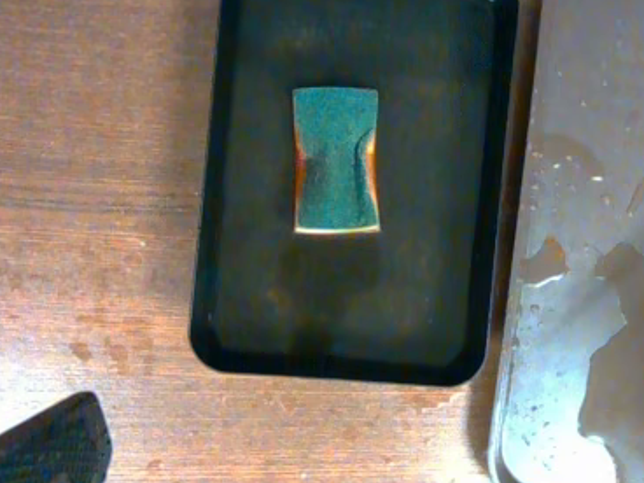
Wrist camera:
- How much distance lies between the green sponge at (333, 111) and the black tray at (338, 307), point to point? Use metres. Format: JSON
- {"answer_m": 0.134}
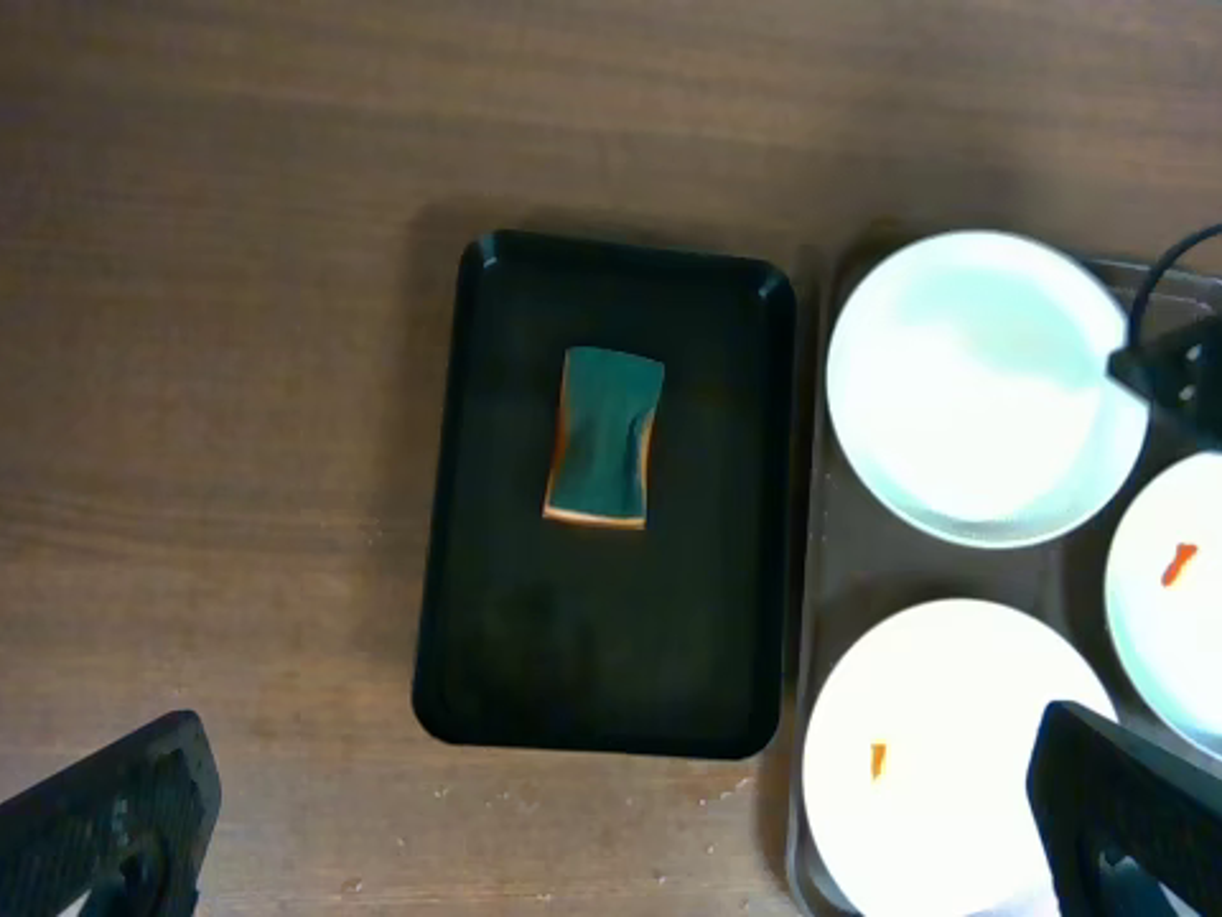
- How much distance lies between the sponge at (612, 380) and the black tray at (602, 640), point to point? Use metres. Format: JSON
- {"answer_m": 0.144}
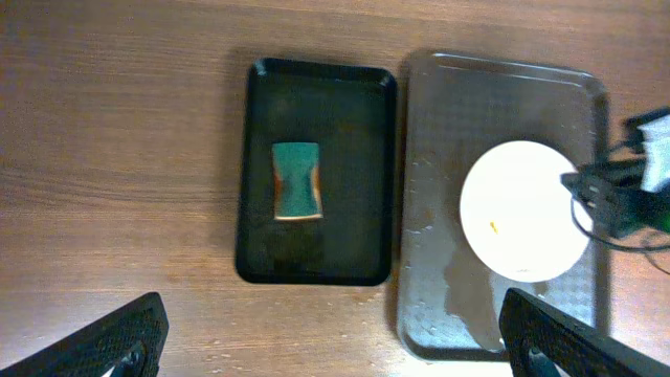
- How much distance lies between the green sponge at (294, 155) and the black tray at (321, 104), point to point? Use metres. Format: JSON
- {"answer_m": 0.088}
